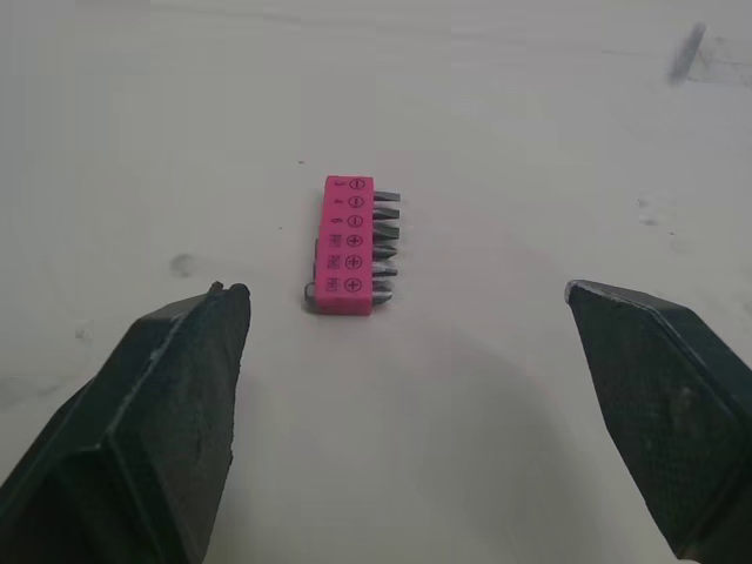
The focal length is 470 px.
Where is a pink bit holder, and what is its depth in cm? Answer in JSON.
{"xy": [347, 248], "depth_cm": 13.6}
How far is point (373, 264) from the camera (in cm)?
13.9
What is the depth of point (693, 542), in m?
0.062
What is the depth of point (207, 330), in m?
0.075
